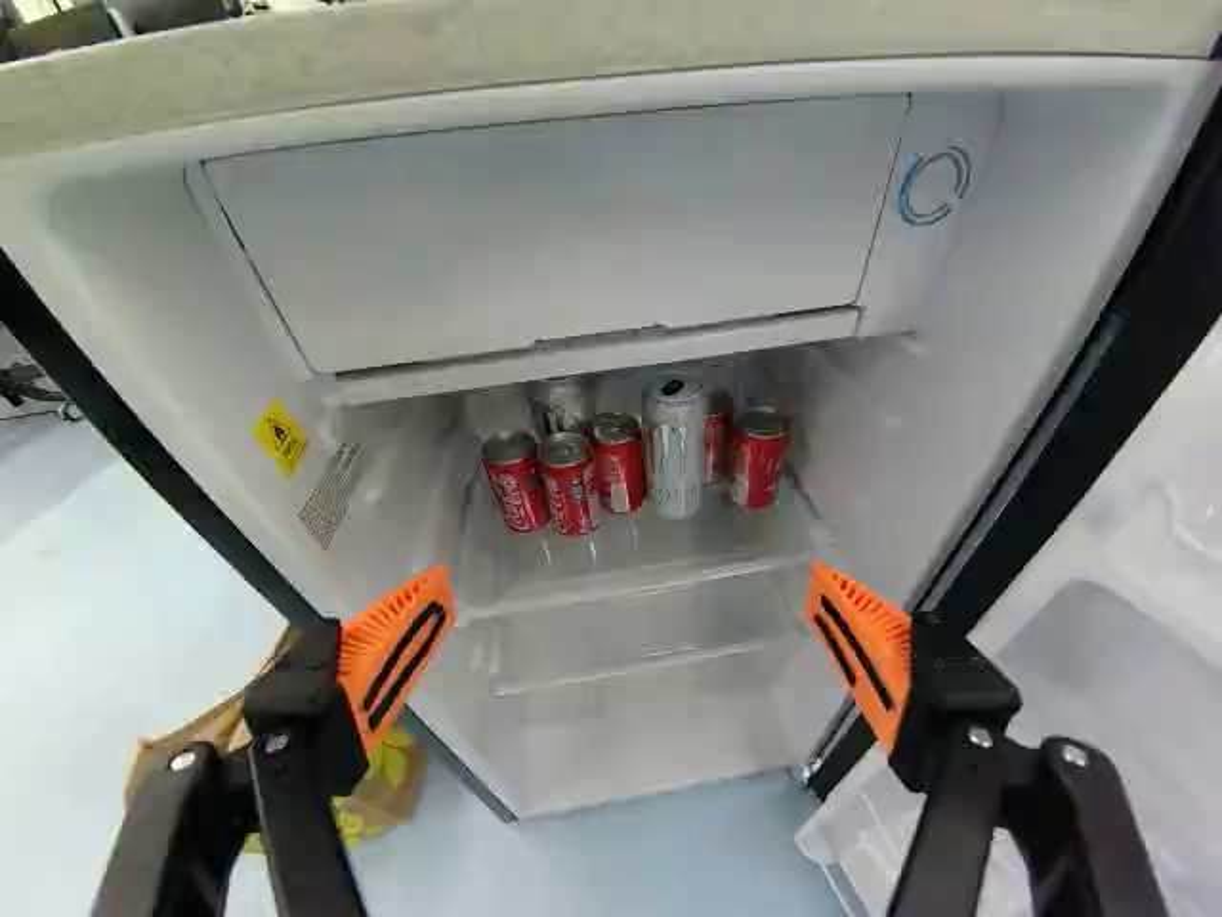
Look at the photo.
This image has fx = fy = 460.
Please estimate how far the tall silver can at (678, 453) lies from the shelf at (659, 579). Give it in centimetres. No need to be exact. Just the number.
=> 13
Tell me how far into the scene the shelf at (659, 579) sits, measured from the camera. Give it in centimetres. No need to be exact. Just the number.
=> 46
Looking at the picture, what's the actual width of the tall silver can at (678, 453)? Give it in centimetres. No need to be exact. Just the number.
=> 6
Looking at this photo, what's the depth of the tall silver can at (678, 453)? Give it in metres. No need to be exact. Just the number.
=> 0.44
